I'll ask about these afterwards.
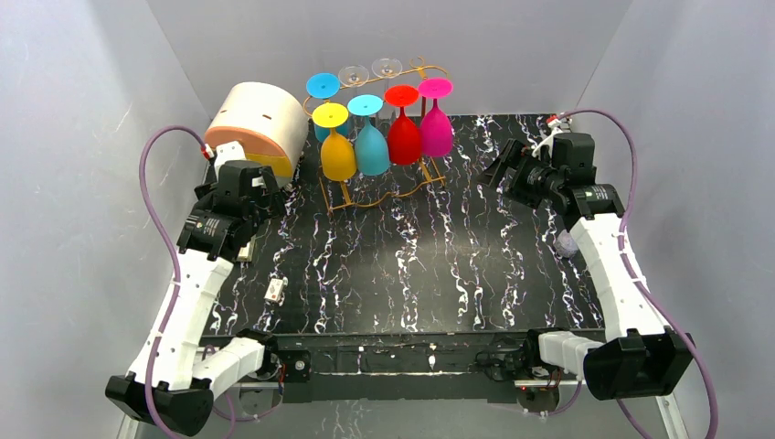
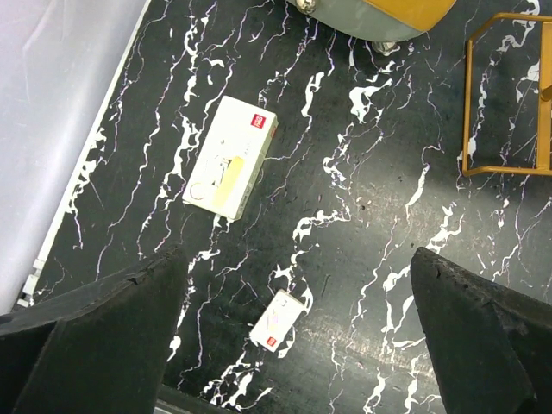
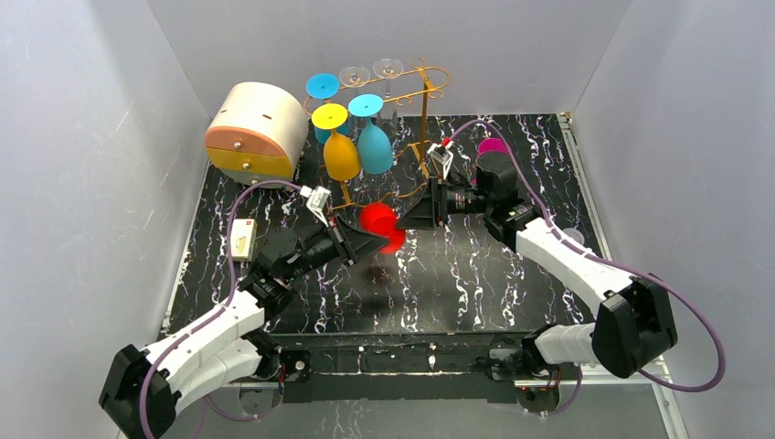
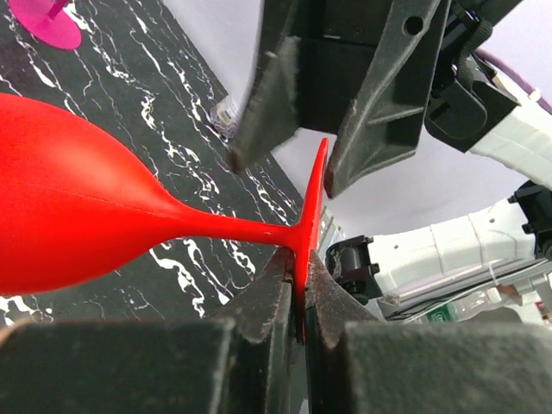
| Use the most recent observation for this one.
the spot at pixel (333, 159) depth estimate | 14.3 centimetres |
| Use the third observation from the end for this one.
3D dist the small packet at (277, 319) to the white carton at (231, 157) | 16.7 centimetres |
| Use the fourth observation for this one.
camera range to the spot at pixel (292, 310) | 10.8 centimetres |
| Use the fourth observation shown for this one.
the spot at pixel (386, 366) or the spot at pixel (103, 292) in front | The spot at pixel (386, 366) |
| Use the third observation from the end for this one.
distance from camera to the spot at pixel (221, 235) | 40.0 centimetres |
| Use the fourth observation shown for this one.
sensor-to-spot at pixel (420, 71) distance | 17.4 centimetres |
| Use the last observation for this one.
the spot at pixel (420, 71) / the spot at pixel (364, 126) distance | 5.0 centimetres |
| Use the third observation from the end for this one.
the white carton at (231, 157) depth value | 36.7 centimetres |
